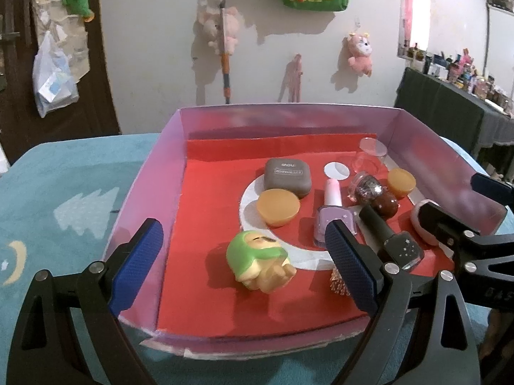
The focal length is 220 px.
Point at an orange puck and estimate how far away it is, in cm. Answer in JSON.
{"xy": [277, 206], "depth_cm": 18.7}
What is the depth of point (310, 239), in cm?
17.4
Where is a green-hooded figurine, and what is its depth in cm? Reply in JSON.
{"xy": [261, 260], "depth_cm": 12.2}
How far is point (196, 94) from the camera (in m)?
1.158
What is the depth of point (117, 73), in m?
1.042
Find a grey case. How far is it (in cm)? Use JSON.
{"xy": [288, 176], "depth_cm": 21.6}
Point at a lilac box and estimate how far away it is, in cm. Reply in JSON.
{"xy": [145, 190], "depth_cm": 14.6}
